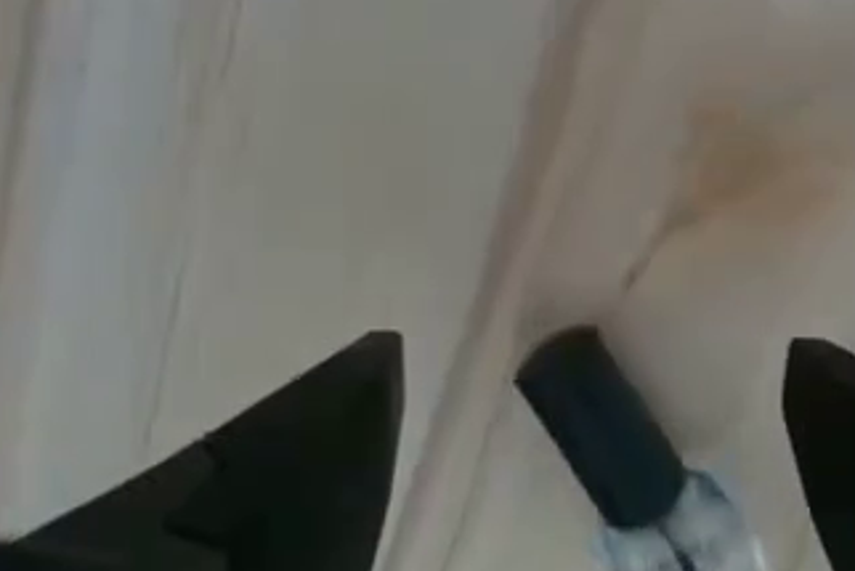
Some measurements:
From the hand camera, give the black cap's vertical offset from the gripper centerline. I need it in inches.
Down: 0.8 in

How far forward must the end effector still travel before its fingertips draw level with the black cap in inches?
1.0 in

